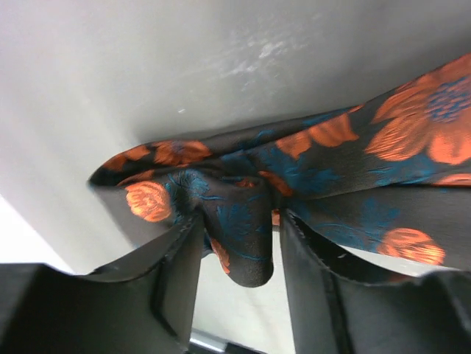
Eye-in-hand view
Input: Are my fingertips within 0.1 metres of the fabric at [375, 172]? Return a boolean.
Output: True
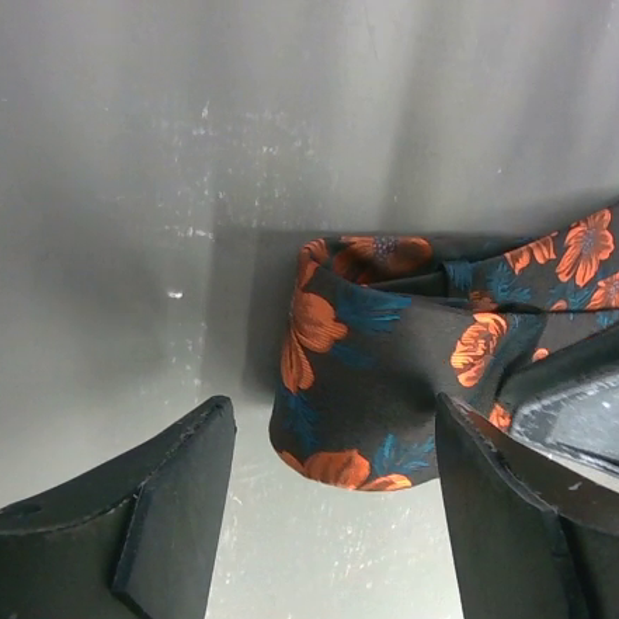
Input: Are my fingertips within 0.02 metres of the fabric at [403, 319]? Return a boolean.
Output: False
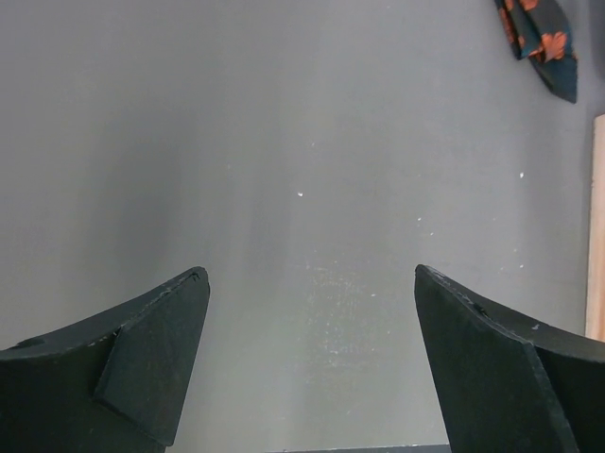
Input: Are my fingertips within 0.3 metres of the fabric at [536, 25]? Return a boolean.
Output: False
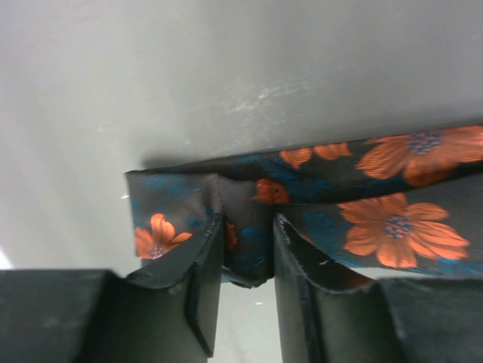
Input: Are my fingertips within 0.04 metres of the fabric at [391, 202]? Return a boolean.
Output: False
